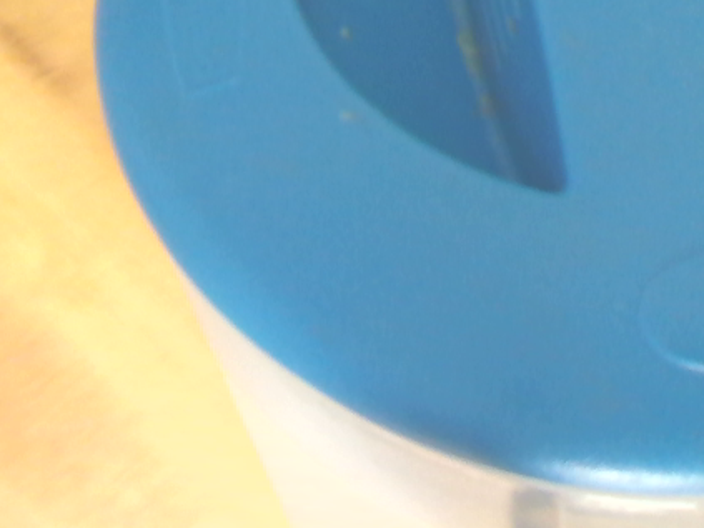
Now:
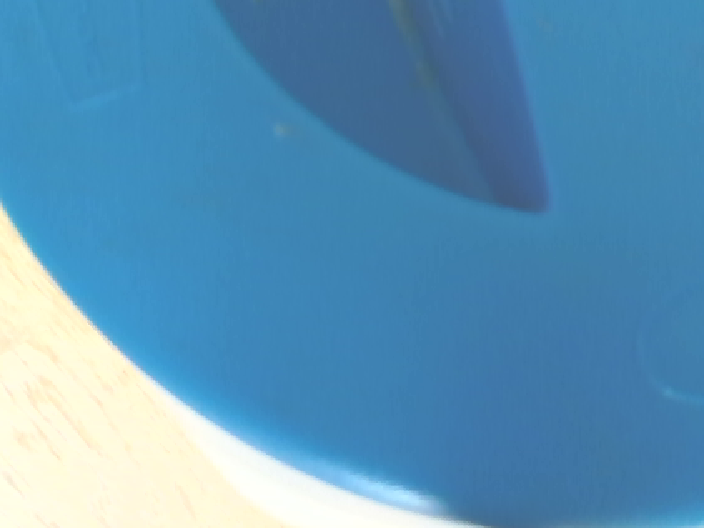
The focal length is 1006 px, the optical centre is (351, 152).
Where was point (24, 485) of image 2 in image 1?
out of view
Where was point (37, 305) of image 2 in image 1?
[220, 476]
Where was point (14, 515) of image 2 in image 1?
out of view
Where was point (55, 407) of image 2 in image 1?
out of view
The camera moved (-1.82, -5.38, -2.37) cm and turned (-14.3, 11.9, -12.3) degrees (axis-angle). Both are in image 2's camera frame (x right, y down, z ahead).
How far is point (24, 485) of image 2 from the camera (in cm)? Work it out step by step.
Match in image 1: out of view, so can't triangulate
Estimated depth ≈ 43.6 cm
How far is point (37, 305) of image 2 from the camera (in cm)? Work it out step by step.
Match in image 1: (220, 476)
Lens distortion: small
With the camera's turn undone = (220, 476) rotated by (14.3, -11.9, 12.3) degrees = (-31, 168)
Parallax in y = 168 - 305 = -137 px
Pixels from centre = 168 - 152 = 16 px
Depth = (focal length × move down - pixels from centre × move ahead) / parallax = (1006 × (-5.38) - 16 × (-2.37)) / (-137) = (-5412.28 - (-37.92)) / (-137) = -5374.36 / (-137) = 39.2 cm
